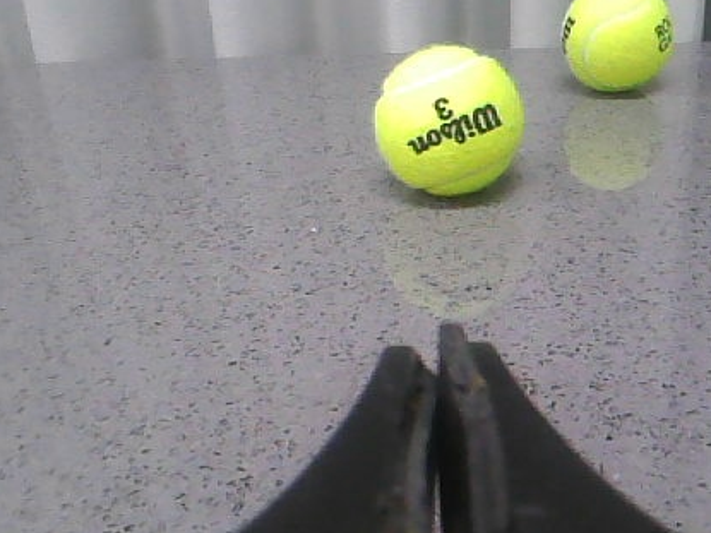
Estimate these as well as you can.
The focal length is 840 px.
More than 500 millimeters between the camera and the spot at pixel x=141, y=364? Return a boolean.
false
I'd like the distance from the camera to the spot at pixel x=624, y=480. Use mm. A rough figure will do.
213 millimeters
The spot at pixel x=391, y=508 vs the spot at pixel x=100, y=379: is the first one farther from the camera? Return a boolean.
false
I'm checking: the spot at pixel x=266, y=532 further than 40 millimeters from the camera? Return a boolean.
true
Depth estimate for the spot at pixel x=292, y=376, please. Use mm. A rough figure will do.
268 millimeters
